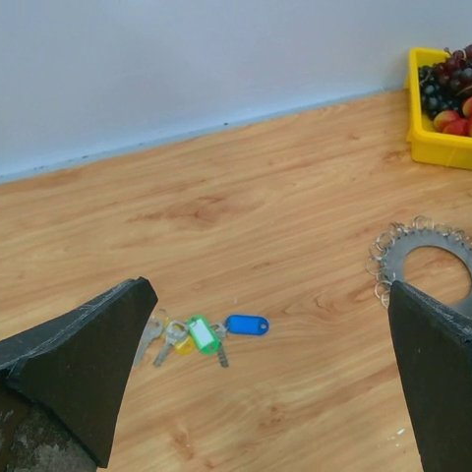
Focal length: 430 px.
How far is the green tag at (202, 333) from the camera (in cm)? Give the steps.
Actual span ≈ 4.7 cm
Endpoints: (191, 316), (214, 352)
Apparent span = √((214 − 191)² + (352 − 316)²) = 43 px
Distance = focal length × actual span / apparent span = 430 × 4.7 / 43 = 47.0 cm
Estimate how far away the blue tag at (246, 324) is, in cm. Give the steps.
Actual span ≈ 4.8 cm
Endpoints: (225, 323), (268, 326)
Apparent span = √((268 − 225)² + (326 − 323)²) = 43 px
Distance = focal length × actual span / apparent span = 430 × 4.8 / 43 = 48.0 cm
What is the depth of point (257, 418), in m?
0.413
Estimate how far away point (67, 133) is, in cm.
60.3
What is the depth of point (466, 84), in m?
0.656
